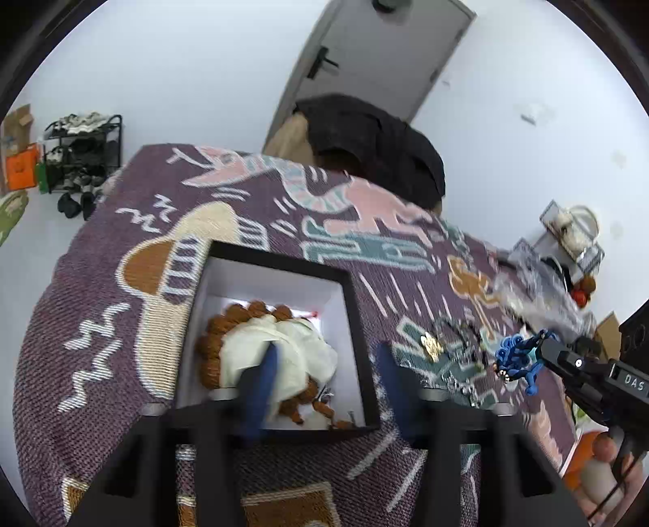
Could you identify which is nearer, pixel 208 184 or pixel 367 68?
pixel 208 184

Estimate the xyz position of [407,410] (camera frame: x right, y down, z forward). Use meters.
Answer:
(0.027, 0.042, 0.071)

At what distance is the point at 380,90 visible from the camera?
1.231 m

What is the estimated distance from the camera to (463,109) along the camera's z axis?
1019 mm

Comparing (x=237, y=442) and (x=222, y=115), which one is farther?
(x=222, y=115)

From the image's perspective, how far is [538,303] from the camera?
36.0cm

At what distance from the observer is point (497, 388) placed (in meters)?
0.252

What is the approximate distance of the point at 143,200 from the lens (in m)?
0.218

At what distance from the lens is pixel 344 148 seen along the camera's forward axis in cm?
50.3

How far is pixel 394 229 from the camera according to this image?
410 mm

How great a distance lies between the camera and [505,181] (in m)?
0.849

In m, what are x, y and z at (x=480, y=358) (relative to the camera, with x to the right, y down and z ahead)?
(0.206, 0.102, 0.278)

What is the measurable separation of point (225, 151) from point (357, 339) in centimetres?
34.2

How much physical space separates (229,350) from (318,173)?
0.332 m

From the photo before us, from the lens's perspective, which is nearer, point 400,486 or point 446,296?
point 400,486

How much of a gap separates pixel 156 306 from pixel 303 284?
0.387ft

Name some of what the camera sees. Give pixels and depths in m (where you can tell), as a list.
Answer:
- small ring [327, 392]
- cream pouch [280, 349]
- black box [357, 324]: 0.162 m
- shoe rack [81, 150]
- clear plastic bag [540, 292]
- gold charm [432, 345]: 0.252 m

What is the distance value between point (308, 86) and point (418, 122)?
77.2 cm
